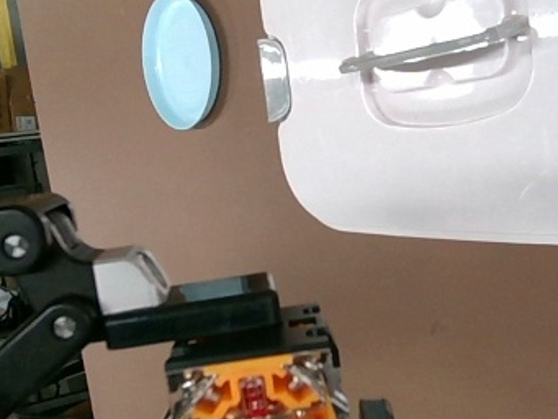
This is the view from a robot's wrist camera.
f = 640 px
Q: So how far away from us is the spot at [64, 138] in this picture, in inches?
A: 52.2 inches
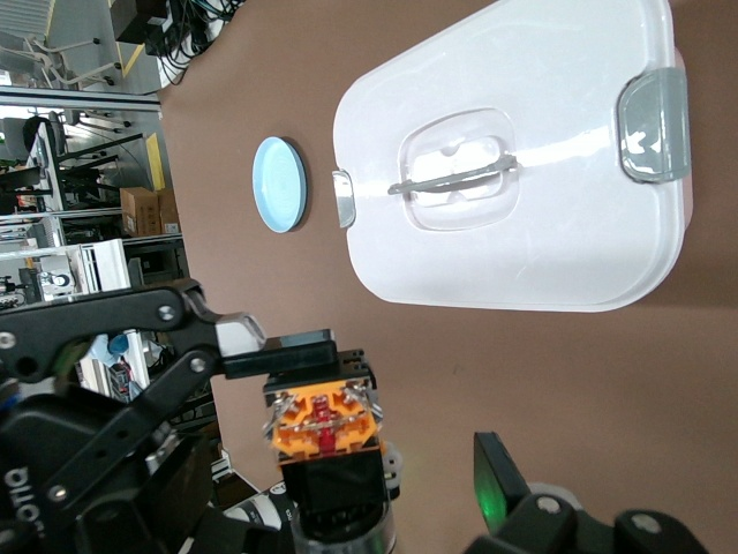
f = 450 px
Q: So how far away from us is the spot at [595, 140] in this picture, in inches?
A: 11.7 inches
